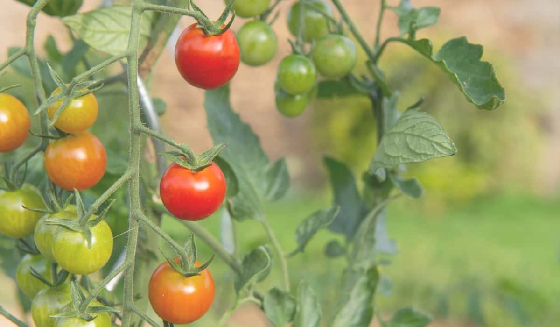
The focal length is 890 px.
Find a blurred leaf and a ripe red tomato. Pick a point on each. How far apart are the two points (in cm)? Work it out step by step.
Blurred leaf: pixel (243, 159), depth ≈ 55.2 cm
Ripe red tomato: pixel (206, 58), depth ≈ 41.1 cm
Difference across the image ≈ 4.7 cm
Depth difference = 55.2 - 41.1 = 14.1 cm
Distance = √(difference across the image² + depth difference²) = √(4.7² + 14.1²) = 14.9 cm
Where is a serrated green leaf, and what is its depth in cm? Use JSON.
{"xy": [108, 28], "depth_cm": 48.5}
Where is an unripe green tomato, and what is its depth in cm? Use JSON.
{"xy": [50, 231], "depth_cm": 40.8}
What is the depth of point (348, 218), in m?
0.602
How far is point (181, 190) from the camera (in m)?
0.396
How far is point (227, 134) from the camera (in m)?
0.543
